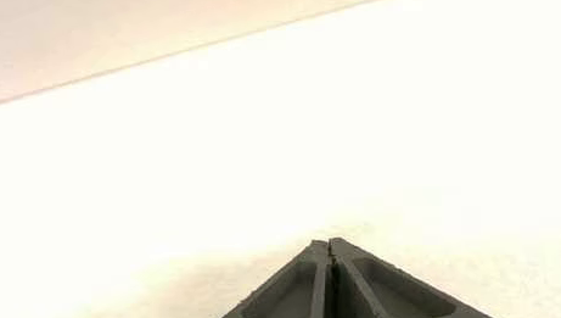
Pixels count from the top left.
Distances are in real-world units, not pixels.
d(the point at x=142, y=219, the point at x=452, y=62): 8 inches.
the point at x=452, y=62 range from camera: 13 inches.
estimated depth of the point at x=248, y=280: 11 inches.
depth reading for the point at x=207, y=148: 12 inches.
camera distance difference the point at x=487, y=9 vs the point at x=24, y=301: 2 inches.
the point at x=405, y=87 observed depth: 12 inches.
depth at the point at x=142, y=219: 11 inches.
